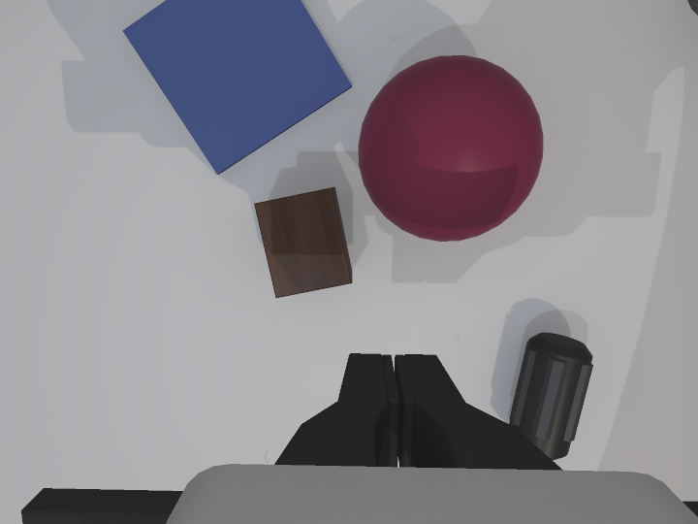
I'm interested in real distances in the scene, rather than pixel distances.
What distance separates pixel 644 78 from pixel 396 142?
0.110m

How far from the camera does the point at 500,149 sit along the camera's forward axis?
12.7cm

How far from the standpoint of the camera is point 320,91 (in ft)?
0.576

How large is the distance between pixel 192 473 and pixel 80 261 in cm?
9.8

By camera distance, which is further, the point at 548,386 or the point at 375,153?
the point at 548,386

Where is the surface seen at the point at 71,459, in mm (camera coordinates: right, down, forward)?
(-116, 83, 203)

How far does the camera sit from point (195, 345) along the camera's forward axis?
0.195 m

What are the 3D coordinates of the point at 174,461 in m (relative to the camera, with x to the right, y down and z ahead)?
(-0.073, 0.083, 0.203)

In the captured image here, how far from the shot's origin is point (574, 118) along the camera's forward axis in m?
0.179

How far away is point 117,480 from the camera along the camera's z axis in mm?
204

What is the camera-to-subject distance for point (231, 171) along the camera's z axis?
18.3cm

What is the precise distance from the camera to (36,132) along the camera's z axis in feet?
0.596

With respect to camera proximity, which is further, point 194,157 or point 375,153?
point 194,157

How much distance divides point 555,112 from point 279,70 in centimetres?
10.2

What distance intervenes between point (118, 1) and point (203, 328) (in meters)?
0.124

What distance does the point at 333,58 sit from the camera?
0.174 metres

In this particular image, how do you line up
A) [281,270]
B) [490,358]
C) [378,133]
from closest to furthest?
[378,133] → [281,270] → [490,358]
